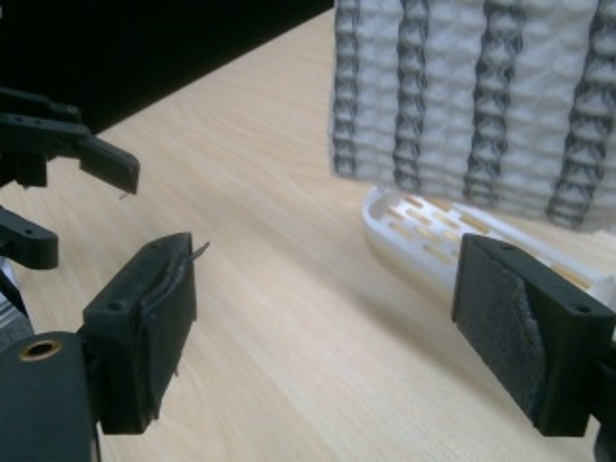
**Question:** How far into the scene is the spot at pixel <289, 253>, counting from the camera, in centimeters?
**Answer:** 31.1

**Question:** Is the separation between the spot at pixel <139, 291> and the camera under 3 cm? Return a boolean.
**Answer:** False

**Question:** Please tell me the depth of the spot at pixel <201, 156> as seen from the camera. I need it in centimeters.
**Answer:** 42.8

